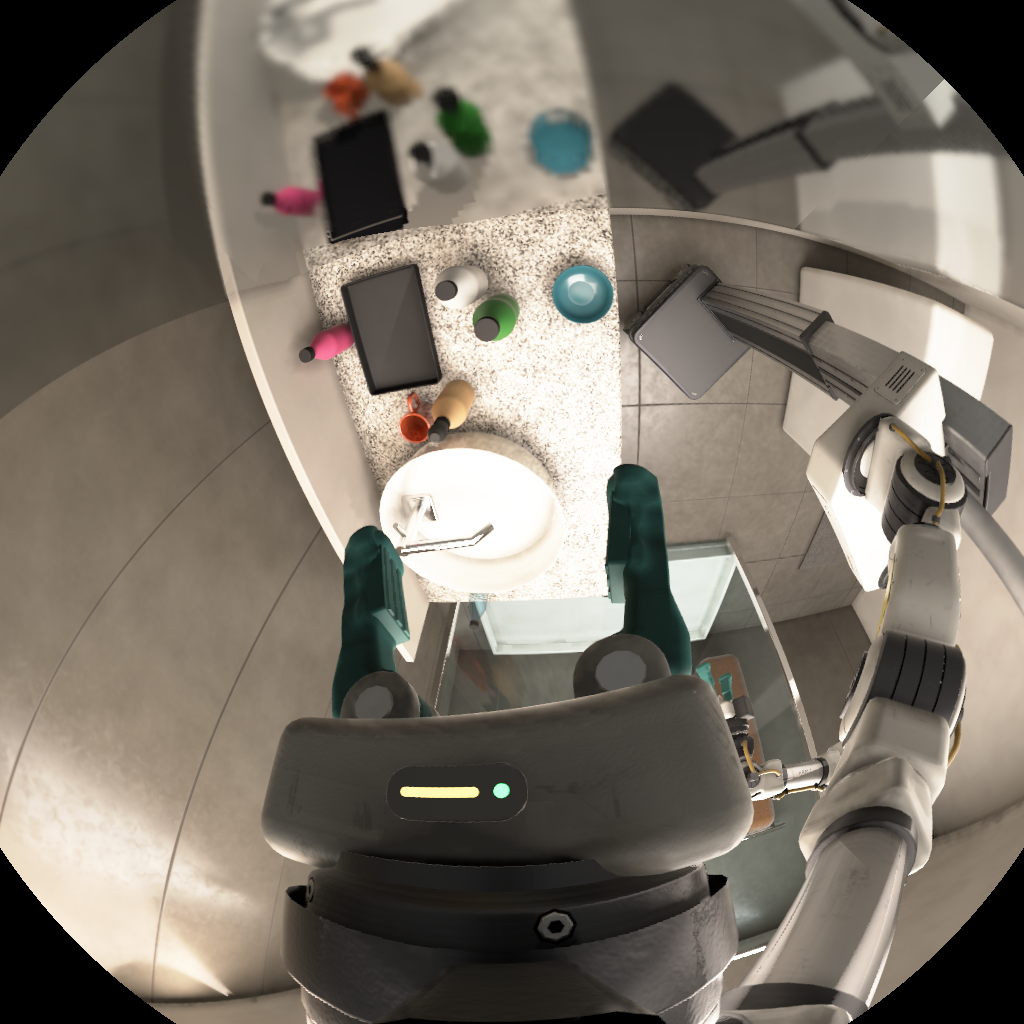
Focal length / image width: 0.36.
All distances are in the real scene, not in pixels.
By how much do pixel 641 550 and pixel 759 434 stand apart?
2104mm

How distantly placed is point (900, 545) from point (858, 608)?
3.94 meters

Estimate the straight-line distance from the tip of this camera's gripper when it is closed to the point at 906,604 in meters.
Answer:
0.31

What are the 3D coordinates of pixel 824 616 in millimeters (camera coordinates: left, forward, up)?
(-3036, 2580, -1015)

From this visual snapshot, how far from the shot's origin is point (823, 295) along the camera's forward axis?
0.99 m

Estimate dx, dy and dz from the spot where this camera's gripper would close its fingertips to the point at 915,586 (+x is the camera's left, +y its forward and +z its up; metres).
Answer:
(-0.321, 0.036, -0.055)

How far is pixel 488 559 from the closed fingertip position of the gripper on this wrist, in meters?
1.04

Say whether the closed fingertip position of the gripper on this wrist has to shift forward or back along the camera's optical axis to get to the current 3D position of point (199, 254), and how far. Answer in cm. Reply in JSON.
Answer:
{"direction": "forward", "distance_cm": 6.3}

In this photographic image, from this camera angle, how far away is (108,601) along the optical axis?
458mm

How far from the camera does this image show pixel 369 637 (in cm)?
8.5

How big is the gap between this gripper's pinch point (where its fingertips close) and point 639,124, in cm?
27.8

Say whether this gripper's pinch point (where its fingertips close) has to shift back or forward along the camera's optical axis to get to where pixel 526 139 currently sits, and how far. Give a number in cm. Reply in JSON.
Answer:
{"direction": "forward", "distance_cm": 4.8}

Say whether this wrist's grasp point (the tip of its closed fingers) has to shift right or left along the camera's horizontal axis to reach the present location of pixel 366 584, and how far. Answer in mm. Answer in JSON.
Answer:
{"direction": "left", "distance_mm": 37}

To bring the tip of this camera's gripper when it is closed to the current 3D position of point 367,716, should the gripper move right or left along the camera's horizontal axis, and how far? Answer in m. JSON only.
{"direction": "left", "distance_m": 0.024}

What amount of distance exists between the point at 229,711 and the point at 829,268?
3018 millimetres

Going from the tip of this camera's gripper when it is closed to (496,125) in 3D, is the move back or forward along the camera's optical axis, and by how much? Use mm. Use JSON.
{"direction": "forward", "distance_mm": 19}

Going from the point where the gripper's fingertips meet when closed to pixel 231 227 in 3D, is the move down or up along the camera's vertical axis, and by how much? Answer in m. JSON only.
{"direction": "up", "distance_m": 0.232}

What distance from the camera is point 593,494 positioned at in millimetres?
988

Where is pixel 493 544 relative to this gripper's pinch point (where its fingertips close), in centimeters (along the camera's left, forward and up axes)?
(5.1, 99.1, -9.5)

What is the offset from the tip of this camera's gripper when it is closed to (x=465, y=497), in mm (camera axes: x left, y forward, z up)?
(123, 888, 43)
